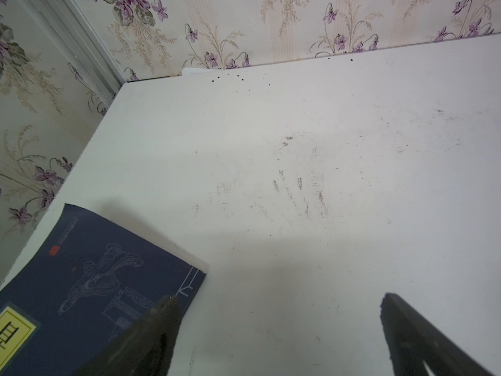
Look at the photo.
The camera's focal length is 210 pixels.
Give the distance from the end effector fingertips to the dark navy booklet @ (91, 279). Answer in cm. Approximately 17.8 centimetres.
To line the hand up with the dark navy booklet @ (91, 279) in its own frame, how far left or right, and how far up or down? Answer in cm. Left by 15.8 centimetres, down by 5.6 centimetres.
